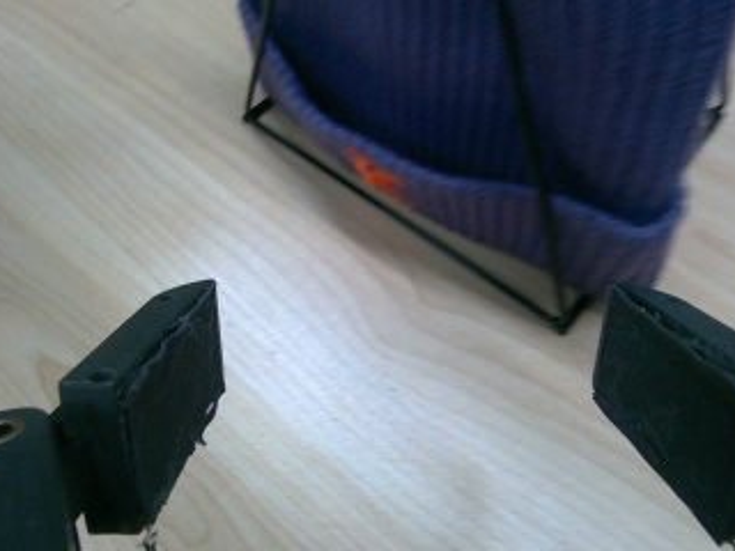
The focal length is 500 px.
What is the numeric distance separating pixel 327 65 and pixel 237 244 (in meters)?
0.087

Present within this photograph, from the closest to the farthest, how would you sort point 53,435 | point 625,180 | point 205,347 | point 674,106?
point 53,435, point 205,347, point 674,106, point 625,180

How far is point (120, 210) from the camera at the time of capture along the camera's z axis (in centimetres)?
23.9

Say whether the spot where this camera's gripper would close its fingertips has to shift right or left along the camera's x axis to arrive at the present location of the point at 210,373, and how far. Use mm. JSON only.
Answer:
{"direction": "left", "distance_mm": 36}

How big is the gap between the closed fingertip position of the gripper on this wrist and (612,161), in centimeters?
8.4

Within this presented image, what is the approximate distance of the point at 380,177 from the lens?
0.660ft

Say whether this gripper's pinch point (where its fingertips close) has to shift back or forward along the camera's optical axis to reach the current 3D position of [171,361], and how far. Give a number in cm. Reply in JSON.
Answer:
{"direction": "back", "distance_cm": 3.9}

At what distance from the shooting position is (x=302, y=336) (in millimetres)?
202

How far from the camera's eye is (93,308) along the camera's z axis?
0.695 feet

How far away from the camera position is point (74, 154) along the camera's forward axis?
0.259 meters

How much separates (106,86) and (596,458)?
309mm

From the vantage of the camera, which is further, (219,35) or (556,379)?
(219,35)

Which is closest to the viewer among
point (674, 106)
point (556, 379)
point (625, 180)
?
point (674, 106)

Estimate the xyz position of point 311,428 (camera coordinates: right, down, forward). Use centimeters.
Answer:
(-2.1, 5.6, 18.4)

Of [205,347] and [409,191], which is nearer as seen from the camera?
[205,347]

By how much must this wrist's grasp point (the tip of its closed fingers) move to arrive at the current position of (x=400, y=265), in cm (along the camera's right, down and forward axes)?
(0.6, -1.1, 10.6)

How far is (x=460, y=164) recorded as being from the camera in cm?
19.9

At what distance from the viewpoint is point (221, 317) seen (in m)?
0.208

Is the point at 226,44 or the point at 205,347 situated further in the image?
the point at 226,44

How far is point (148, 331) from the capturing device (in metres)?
0.074

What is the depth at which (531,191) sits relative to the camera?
0.169 m

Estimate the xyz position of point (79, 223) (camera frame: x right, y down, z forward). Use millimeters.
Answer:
(-137, -25, 235)

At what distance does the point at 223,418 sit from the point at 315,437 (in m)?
0.036

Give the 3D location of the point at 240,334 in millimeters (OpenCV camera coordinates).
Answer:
(-52, 24, 204)

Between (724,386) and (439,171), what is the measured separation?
0.515 feet

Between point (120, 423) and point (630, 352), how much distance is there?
0.078 meters

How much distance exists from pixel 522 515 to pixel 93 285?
19.5 centimetres
